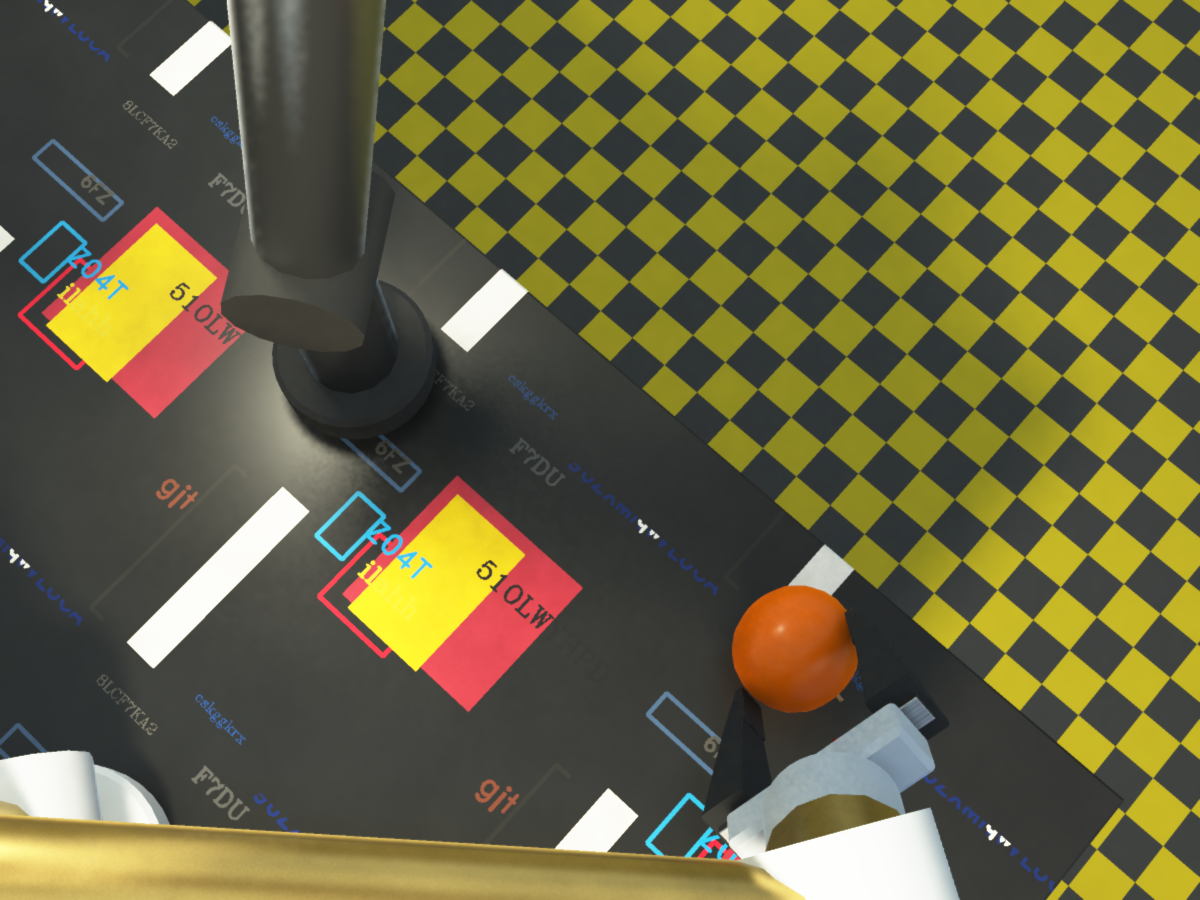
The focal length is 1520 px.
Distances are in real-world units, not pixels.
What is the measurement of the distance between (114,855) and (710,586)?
0.538 metres

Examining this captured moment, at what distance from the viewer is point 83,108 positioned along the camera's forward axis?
1111 millimetres

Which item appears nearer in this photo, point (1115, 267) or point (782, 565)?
point (782, 565)

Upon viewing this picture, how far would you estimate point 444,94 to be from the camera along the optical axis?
6.629 ft

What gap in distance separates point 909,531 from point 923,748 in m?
1.119

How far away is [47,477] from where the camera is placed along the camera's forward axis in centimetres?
103.1

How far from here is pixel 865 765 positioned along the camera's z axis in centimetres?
73.9

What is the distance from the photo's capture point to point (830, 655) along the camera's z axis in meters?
0.881

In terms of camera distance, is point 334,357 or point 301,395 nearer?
point 334,357

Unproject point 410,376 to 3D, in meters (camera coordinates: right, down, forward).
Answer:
(-0.127, -0.049, 1.015)

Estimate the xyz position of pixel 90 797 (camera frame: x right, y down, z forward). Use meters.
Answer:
(-0.290, 0.198, 0.866)

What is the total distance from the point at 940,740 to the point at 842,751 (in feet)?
0.798

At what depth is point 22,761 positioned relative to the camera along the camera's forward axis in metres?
0.838

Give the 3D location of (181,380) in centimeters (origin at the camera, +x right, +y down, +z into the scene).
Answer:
(-28.9, -4.8, 105.1)

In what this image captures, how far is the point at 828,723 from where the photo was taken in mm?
985

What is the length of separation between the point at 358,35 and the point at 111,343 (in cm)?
53.2

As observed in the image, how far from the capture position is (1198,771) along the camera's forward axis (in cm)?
177.0

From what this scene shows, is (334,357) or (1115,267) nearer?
(334,357)

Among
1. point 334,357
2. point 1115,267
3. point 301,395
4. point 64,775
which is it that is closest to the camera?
point 64,775

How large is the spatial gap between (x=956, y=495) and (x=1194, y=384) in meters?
0.340

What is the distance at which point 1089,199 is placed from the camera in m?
1.979

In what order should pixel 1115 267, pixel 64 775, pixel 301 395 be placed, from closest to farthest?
pixel 64 775
pixel 301 395
pixel 1115 267

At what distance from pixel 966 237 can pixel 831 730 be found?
44.40 inches
